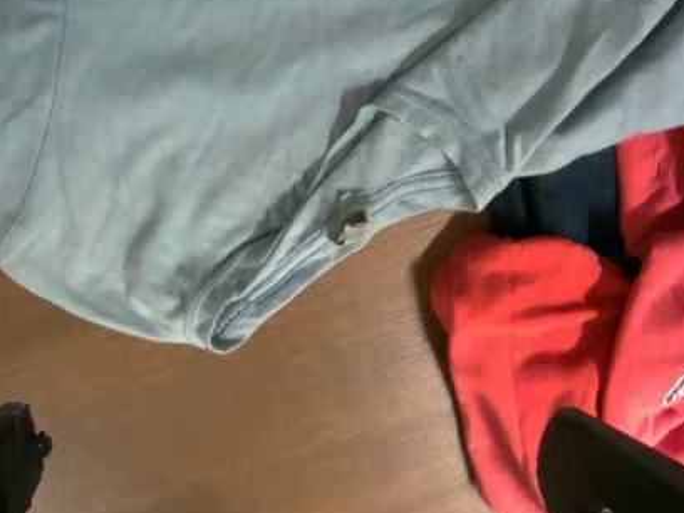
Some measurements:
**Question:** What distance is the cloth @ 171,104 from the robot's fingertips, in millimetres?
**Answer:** 234

